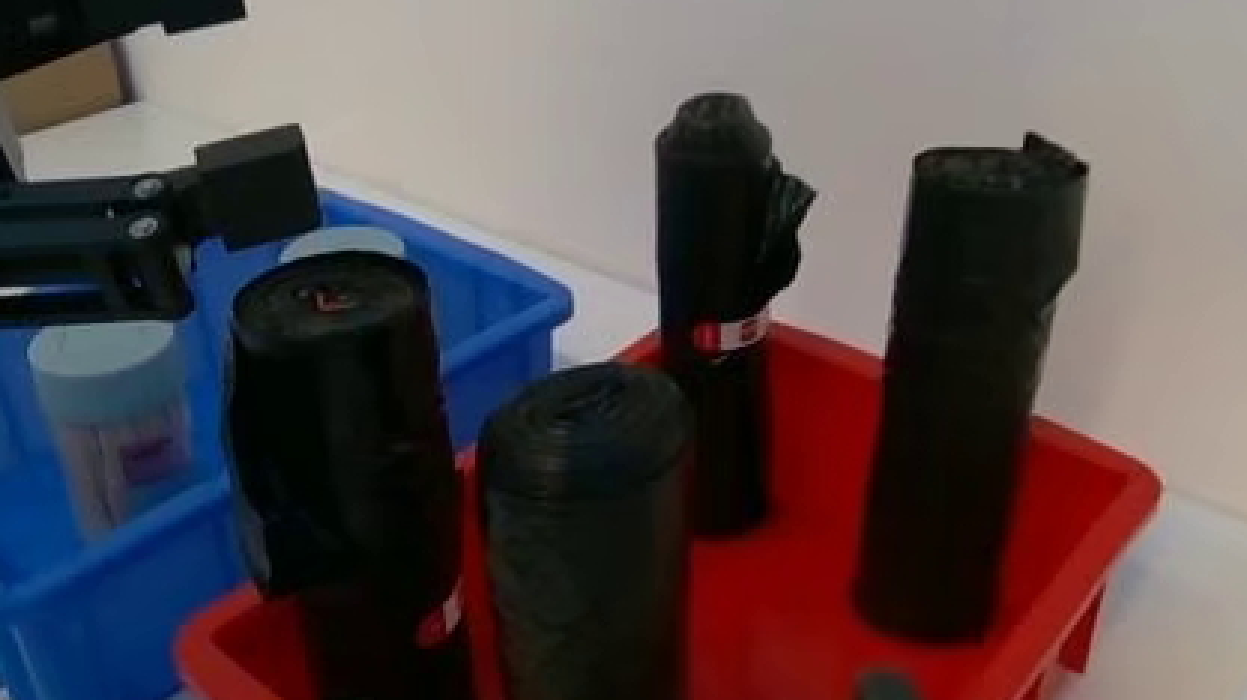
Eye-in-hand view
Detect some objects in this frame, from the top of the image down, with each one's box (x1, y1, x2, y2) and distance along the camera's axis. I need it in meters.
black plastic bag roll: [655, 93, 816, 535]; 0.371 m
black plastic bag roll: [855, 135, 1089, 643]; 0.317 m
clear plastic jar: [27, 320, 194, 538]; 0.402 m

